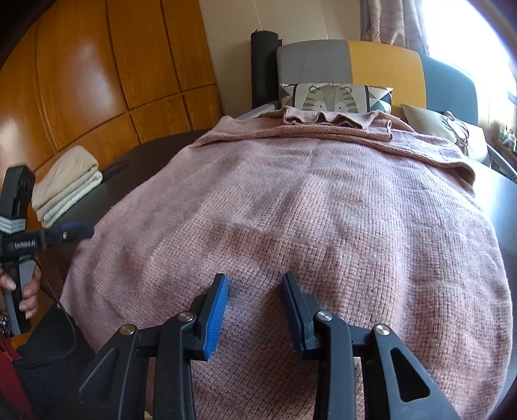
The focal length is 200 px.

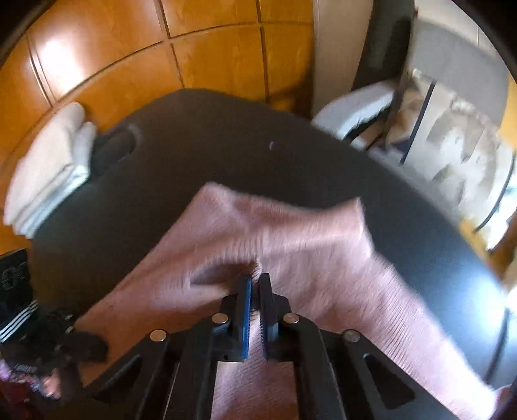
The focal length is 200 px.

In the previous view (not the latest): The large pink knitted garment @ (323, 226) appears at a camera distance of 0.141 meters.
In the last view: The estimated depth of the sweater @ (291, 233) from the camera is 0.136 meters.
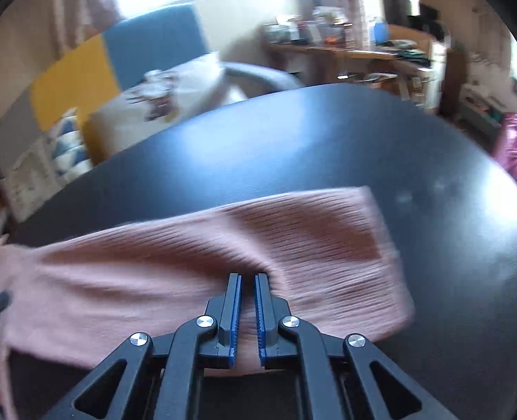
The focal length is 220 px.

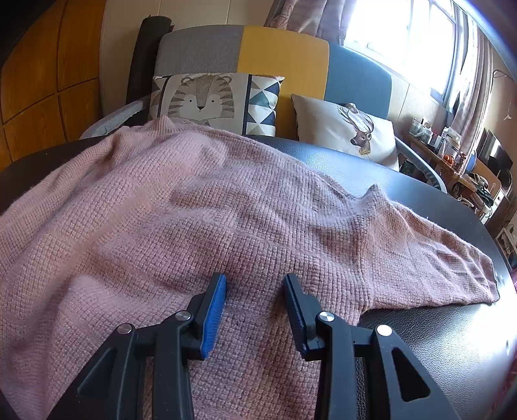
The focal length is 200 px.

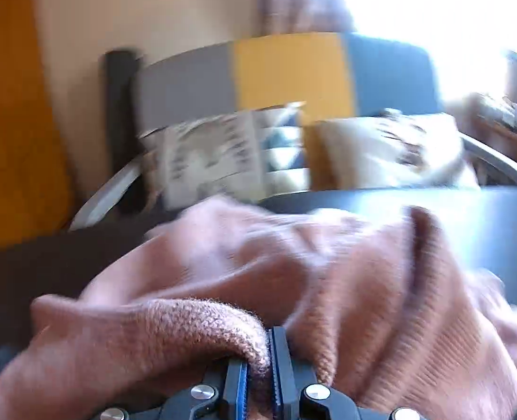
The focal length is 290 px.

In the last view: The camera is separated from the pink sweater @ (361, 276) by 0.113 meters.
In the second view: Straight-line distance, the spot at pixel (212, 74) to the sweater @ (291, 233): 0.702 meters.
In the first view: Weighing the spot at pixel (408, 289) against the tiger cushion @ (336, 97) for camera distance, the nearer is the spot at pixel (408, 289).
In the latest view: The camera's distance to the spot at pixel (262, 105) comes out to 0.861 meters.
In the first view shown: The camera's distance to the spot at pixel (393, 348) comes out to 0.052 meters.
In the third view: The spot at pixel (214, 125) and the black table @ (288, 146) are 0.141 meters apart.
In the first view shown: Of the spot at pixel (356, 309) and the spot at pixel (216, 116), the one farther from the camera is the spot at pixel (216, 116).
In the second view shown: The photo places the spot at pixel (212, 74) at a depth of 0.548 meters.
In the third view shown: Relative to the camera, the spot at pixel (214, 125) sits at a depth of 0.324 meters.
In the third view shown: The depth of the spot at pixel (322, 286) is 0.117 meters.
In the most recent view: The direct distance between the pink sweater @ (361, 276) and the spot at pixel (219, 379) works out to 0.070 meters.
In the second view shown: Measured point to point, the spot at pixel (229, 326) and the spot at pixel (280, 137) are 0.216 meters apart.
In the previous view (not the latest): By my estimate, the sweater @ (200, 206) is 0.146 meters from the camera.
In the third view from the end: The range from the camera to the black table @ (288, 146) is 0.252 meters.
